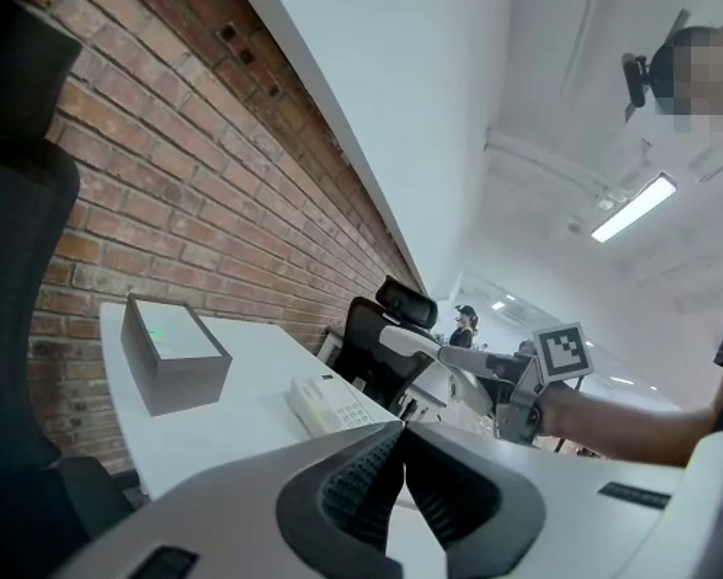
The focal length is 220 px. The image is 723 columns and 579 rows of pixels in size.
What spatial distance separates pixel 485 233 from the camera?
10.077ft

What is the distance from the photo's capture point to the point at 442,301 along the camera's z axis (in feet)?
10.88

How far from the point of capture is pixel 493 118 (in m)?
1.51

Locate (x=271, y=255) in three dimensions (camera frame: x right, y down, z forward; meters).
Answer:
(-0.319, -0.122, 0.772)

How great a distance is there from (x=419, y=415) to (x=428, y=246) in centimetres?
128.5

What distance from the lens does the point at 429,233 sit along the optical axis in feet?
5.34

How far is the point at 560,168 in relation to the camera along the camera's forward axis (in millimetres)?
1309

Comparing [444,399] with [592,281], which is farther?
[592,281]

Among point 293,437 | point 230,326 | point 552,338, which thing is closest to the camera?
point 552,338

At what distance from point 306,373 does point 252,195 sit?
0.54 m

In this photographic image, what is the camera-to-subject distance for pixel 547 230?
95.03 inches

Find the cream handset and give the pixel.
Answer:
(426, 349)

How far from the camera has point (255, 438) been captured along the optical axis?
0.31m

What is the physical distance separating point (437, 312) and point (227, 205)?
0.93 metres

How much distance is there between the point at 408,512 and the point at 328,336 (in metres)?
1.09

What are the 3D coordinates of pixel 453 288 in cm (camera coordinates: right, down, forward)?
(145.0, -2.7, 329.7)

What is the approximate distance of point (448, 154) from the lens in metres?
1.21

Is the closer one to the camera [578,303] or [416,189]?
[416,189]
